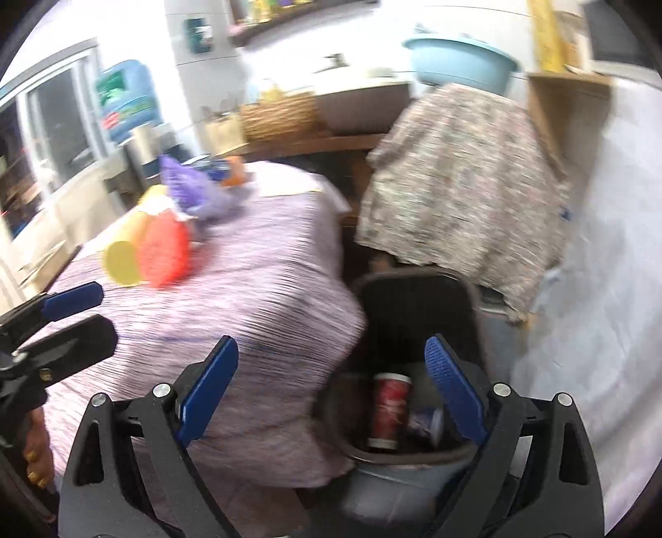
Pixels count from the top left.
Prompt: How much further from the lens than pixel 335,364 is the red paper cup at pixel 389,410 in centimetres?
Response: 18.9

Prompt: How much further from the lens than the black bin at pixel 414,315 is pixel 371,234 in centimetres?
Response: 30.3

Prompt: How much further from the lens than the crumpled whitish wrapper at pixel 426,422 is pixel 250,72 in centimetres?
Response: 55.5

Prompt: How much further from the lens than pixel 317,366 is pixel 497,83 in centimetres?
Response: 18.2

Prompt: Give me the range from the camera to pixel 424,116. Measure in centimetres.
Response: 48.4

Prompt: Compute the depth of pixel 368,99 in camera coordinates. Measure in centimetres.
Response: 50.8

